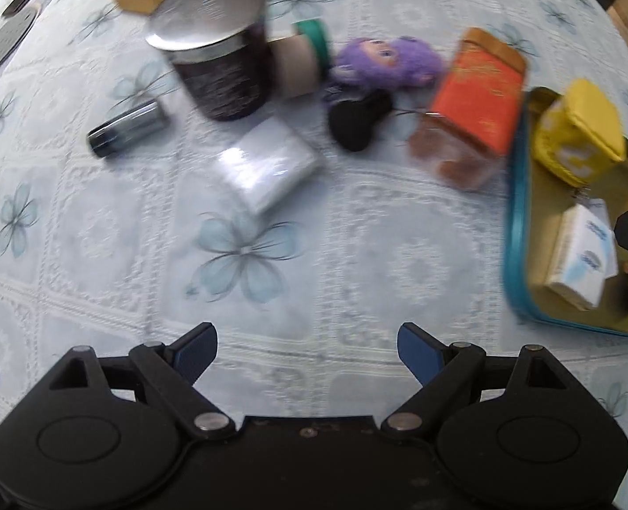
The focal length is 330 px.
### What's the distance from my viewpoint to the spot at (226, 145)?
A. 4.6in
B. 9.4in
B. 9.4in

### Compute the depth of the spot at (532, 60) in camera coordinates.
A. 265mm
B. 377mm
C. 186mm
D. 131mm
A. 265mm

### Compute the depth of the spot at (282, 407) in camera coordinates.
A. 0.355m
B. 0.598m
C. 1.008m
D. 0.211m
D. 0.211m

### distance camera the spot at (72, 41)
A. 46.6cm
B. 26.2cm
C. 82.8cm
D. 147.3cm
B. 26.2cm

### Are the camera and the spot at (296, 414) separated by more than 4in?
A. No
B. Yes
B. Yes

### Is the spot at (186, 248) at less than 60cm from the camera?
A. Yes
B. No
A. Yes

